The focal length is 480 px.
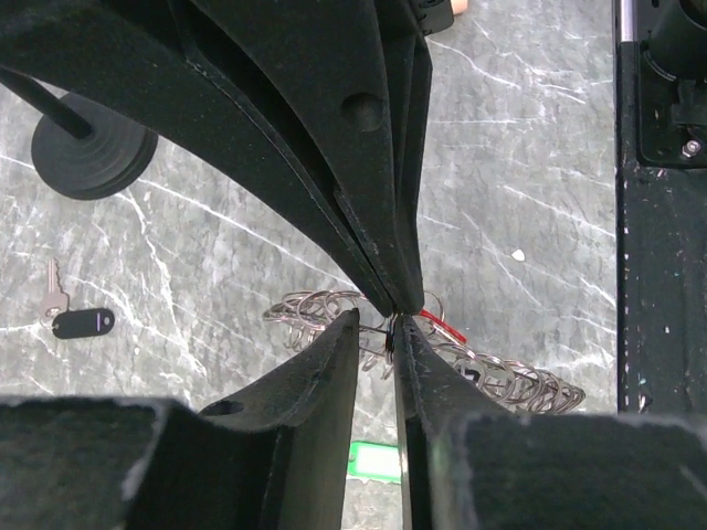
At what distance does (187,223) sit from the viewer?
0.411 metres

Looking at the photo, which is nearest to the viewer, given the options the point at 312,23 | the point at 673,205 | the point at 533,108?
the point at 312,23

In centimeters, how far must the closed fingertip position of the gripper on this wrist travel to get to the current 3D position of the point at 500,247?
23.7

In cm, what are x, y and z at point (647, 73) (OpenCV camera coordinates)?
(24.1, -15.7, 36.8)

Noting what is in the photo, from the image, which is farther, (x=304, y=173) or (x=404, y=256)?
(x=404, y=256)

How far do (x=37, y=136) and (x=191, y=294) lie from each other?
20.8cm

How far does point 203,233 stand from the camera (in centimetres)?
40.6

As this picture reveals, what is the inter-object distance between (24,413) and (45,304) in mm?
440

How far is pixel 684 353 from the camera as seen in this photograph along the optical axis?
0.312 meters

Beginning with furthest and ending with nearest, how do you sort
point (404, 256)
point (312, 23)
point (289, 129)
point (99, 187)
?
1. point (99, 187)
2. point (404, 256)
3. point (289, 129)
4. point (312, 23)

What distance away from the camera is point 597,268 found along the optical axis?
1.122 feet

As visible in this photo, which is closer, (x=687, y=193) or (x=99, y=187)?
(x=687, y=193)

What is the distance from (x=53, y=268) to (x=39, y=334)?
2.15 inches

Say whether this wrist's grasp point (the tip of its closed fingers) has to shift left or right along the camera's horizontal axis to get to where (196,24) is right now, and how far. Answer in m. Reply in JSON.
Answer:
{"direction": "left", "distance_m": 0.030}

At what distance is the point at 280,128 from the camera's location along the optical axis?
0.091 meters

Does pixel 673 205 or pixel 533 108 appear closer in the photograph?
pixel 673 205

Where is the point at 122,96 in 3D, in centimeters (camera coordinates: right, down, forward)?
(-3.6, -2.7, 7.9)

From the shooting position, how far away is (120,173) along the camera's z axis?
421 mm

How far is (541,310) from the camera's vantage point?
1.118 feet

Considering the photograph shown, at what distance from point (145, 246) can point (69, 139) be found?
0.120 meters

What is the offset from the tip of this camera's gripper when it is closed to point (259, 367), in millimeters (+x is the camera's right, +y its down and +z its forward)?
(-77, 59, 217)

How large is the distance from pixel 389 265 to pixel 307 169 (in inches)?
1.47

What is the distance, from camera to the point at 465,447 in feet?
0.106

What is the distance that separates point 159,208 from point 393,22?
1.163 feet

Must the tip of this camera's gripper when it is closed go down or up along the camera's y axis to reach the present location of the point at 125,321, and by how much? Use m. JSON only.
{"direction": "down", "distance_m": 0.027}

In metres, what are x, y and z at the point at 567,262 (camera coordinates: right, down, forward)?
(0.162, -0.002, 0.347)

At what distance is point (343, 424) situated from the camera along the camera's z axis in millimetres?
112
